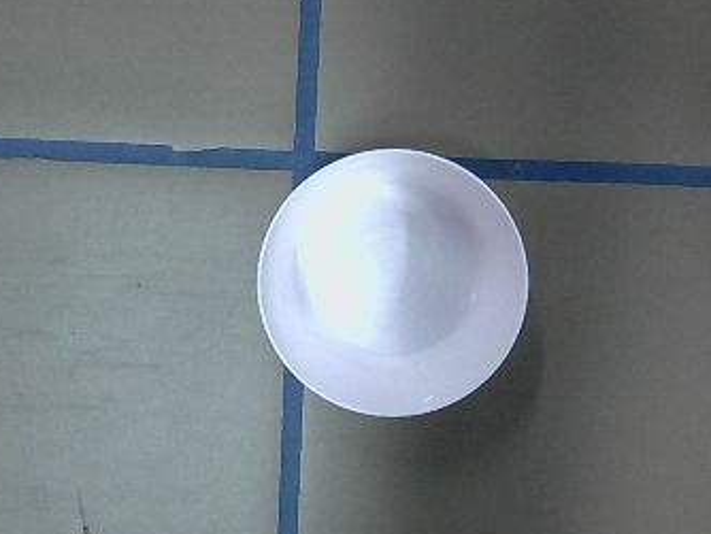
The depth at the pink bowl located at (392, 277) is 47.2 centimeters.
Point (695, 411) appears at a camera distance of 48.3 centimeters.
From the viewpoint of this photo, point (160, 128) is 46.5 centimeters away.
The depth at point (580, 62) is 45.8 centimeters.
